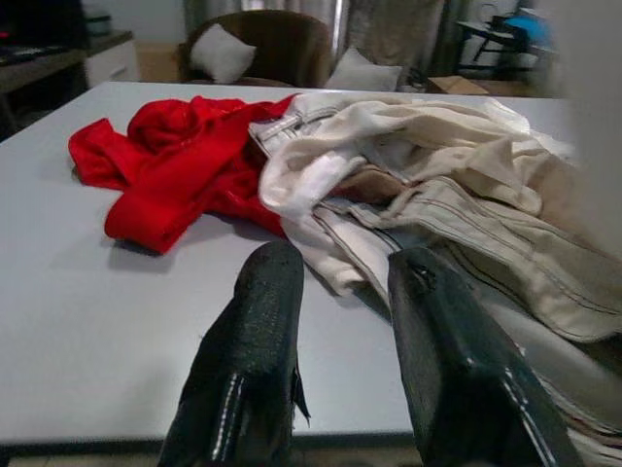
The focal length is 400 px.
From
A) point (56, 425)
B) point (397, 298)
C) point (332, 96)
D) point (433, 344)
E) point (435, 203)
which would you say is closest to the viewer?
point (433, 344)

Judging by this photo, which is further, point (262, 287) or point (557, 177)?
point (557, 177)

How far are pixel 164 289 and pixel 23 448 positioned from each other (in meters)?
0.124

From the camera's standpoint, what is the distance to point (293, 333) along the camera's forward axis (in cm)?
6.8

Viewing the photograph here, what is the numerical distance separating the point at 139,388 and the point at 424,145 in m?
0.290

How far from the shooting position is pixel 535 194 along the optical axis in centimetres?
29.9

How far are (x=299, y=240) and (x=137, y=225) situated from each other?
4.96 inches

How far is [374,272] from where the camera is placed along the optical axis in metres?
0.278

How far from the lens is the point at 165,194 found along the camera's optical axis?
321mm

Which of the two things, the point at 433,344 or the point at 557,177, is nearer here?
the point at 433,344

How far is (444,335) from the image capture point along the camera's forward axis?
2.52 inches

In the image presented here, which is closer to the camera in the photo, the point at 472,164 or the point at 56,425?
the point at 56,425

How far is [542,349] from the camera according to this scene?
0.233m

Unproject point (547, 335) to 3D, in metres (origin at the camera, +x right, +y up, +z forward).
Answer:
(0.140, -0.059, 0.233)

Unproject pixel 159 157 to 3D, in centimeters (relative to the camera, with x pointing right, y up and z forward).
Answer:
(-15.1, 7.8, 38.4)

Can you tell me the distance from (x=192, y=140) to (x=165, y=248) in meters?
0.113

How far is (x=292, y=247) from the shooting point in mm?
97

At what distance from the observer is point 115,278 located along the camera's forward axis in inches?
11.76

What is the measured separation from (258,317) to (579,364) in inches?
8.86

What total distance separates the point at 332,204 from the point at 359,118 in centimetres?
7.6

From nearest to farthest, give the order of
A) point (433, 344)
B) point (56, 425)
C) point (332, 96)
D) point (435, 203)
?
point (433, 344) → point (56, 425) → point (435, 203) → point (332, 96)

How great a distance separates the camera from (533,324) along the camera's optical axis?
237 millimetres

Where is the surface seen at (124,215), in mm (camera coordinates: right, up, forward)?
(-146, 16, 303)
